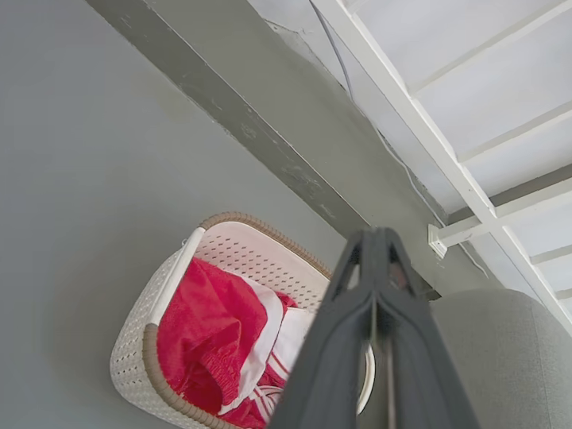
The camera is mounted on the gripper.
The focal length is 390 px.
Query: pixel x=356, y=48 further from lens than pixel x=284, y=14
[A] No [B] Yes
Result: A
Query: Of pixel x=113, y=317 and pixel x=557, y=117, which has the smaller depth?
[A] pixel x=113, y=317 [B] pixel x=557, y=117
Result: A
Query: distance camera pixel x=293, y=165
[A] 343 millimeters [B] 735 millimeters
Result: B
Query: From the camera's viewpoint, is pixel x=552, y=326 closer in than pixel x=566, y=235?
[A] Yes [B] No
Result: A
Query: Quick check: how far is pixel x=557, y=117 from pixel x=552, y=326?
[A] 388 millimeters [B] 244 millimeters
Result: A
